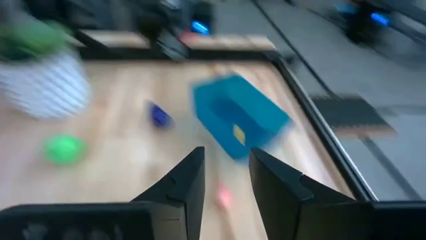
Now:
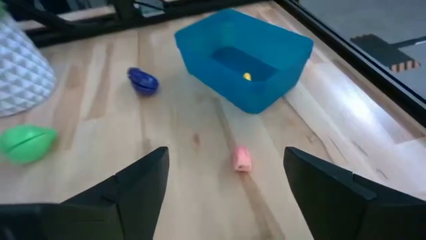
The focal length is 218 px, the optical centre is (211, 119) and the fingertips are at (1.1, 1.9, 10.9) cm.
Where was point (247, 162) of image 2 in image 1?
[226, 201]
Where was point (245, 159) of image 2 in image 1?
[225, 197]
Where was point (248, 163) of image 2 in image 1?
[226, 201]
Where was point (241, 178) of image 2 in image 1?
[219, 213]
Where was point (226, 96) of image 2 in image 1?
[220, 142]
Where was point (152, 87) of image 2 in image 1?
[164, 123]
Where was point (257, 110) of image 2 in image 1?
[239, 156]
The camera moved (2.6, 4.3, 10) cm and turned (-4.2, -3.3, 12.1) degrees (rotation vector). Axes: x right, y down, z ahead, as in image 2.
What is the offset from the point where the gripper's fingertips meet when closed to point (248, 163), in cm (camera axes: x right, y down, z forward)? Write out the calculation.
In image 1: (226, 201)
Lens distortion: small
Corrected for the turn = (226, 201) rotated by (4.2, 3.3, -12.1) degrees = (253, 178)
Parallax in y = 178 - 163 = 15 px
Pixels from centre = 178 - 119 = 59 px
Depth = (focal length * move down - pixels from centre * move ahead) / parallax = (218 * 4.3 - 59 * 10) / 15 = (937.4 - 590) / 15 = 347.4 / 15 = 23.2 cm
Right of the camera = (x - centre x) * depth / focal length = (248 - 211) * 23.2 / 218 = 3.9 cm
Down from the camera = (y - centre y) * depth / focal length = (163 - 119) * 23.2 / 218 = 4.7 cm
Offset = (right, down, depth) - fingertips = (3.9, 4.7, 23.2) - (1.1, 1.9, 10.9) = (2.8, 2.8, 12.3) cm
If I closed now, would that point be between the fingertips? no
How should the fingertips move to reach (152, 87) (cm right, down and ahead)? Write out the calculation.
In image 1: (164, 123)
Lens distortion: small
Corrected for the turn = (164, 123) rotated by (4.2, 3.3, -12.1) degrees = (177, 116)
Parallax in y = 116 - 87 = 29 px
Pixels from centre = 116 - 119 = -3 px
Depth = (focal length * move down - pixels from centre * move ahead) / parallax = (218 * 4.3 - (-3) * 10) / 29 = (937.4 - (-30)) / 29 = 967.4 / 29 = 33.4 cm
Right of the camera ≈ -9.2 cm
Down from the camera ≈ -4.8 cm
Offset = (right, down, depth) - fingertips = (-9.2, -4.8, 33.4) - (1.1, 1.9, 10.9) = (-10.3, -6.7, 22.5) cm
If I closed now, would that point be between the fingertips? no
